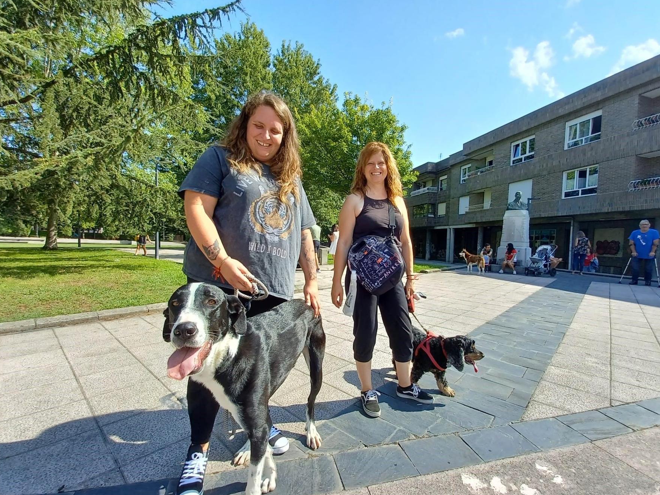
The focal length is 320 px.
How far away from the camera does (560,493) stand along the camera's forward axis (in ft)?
5.55

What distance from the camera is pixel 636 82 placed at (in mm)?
16701

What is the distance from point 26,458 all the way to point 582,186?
25.4 metres

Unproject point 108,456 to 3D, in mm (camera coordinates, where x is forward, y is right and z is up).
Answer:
(1968, -1406, -1327)

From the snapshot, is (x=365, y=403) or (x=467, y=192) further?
(x=467, y=192)

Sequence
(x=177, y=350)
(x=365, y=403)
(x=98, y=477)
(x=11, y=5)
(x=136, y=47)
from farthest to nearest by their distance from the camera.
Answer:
(x=136, y=47)
(x=11, y=5)
(x=365, y=403)
(x=98, y=477)
(x=177, y=350)

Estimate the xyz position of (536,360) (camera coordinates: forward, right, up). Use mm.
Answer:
(3705, 2443, -1345)

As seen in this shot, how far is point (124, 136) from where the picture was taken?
322 inches

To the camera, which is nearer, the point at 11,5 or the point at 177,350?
the point at 177,350

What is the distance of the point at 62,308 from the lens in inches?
211

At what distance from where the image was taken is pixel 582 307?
6851 millimetres

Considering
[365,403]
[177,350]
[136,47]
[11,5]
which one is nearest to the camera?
[177,350]

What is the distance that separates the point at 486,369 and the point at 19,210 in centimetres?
1126

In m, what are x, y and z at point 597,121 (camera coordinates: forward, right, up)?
(19.11, 16.03, 7.53)

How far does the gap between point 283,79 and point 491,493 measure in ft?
91.6

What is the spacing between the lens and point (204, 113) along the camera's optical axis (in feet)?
34.8

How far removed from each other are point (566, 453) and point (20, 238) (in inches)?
2107

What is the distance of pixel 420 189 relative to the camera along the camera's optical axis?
37032mm

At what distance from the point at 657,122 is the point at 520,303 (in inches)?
673

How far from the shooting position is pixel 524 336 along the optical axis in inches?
183

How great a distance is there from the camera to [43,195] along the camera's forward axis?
8330mm

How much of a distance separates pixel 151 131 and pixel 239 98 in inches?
658

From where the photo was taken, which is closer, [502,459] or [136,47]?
[502,459]
